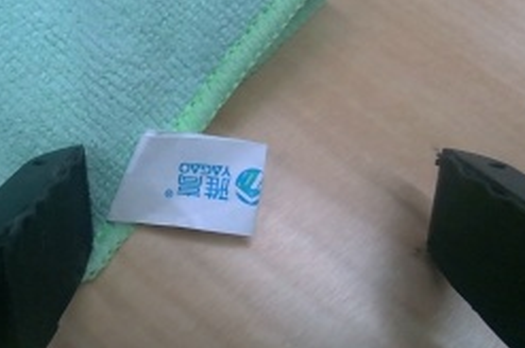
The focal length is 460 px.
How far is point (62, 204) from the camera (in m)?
0.08
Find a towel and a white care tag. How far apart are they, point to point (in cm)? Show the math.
Towel: at (7, 26), depth ~ 10.0 cm
White care tag: at (192, 183), depth ~ 10.4 cm
Difference across the image ~ 5.3 cm
Depth difference = 10.4 - 10.0 = 0.4 cm
Total distance = sqrt(difference across the image**2 + depth difference**2) = sqrt(5.3**2 + 0.4**2) = 5.3 cm
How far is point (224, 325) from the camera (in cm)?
9.6
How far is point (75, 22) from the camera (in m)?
0.10
